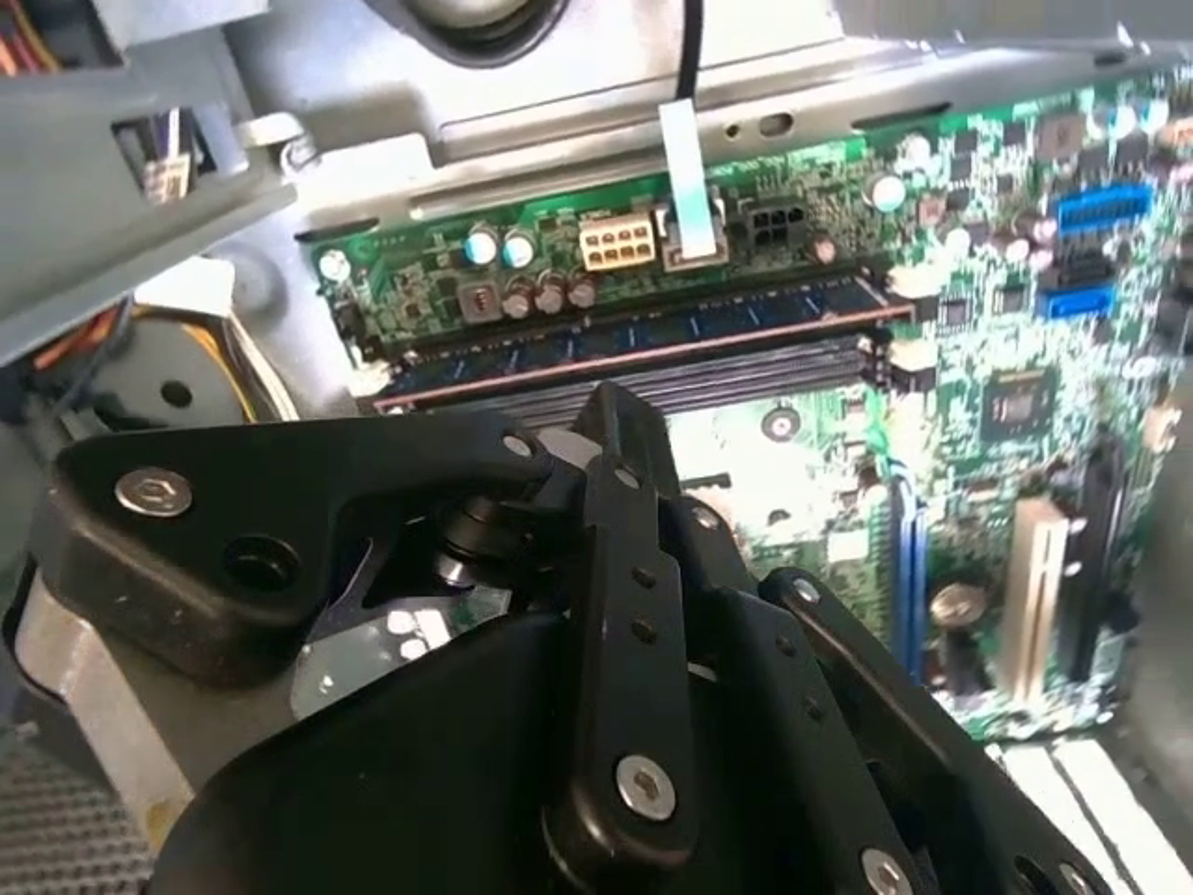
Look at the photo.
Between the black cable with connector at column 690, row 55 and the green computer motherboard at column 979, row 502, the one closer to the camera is the black cable with connector.
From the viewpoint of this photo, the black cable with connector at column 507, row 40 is 0.185 m away.
